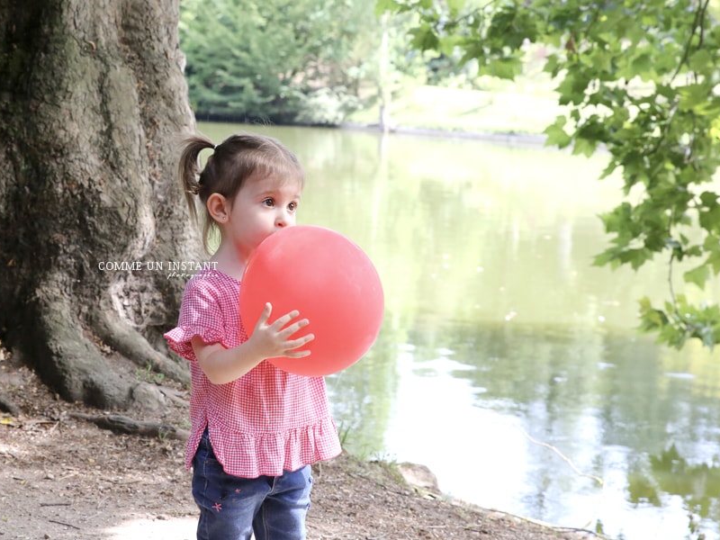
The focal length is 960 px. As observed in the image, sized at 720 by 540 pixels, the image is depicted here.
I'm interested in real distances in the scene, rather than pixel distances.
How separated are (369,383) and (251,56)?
3328 cm

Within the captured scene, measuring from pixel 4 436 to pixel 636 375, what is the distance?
527 centimetres

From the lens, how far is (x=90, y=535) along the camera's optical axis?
318 centimetres

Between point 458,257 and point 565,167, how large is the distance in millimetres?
14952

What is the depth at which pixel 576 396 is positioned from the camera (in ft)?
23.1

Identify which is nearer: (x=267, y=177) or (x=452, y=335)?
(x=267, y=177)

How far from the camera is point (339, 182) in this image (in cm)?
1880

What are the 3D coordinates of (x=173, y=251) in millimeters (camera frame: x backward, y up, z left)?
(-4886, 94, 954)

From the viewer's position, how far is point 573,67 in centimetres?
637

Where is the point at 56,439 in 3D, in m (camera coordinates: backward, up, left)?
(-4.03, -0.71, 1.28)

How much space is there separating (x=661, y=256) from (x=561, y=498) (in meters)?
8.67

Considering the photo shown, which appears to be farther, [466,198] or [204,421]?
[466,198]

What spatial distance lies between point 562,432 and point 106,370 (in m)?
3.17

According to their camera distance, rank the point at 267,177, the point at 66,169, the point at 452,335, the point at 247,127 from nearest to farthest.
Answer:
the point at 267,177 → the point at 66,169 → the point at 452,335 → the point at 247,127

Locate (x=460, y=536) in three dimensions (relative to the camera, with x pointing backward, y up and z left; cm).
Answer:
(-362, -101, -38)

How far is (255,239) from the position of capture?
2.32 m

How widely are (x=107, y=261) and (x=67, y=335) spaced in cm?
39

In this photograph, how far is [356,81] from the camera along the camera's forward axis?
41095 mm

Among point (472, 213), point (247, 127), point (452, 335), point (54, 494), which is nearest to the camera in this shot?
point (54, 494)

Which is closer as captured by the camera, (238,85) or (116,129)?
(116,129)

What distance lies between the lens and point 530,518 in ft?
14.4

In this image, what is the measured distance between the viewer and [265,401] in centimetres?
232

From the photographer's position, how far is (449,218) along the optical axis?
15.3 m
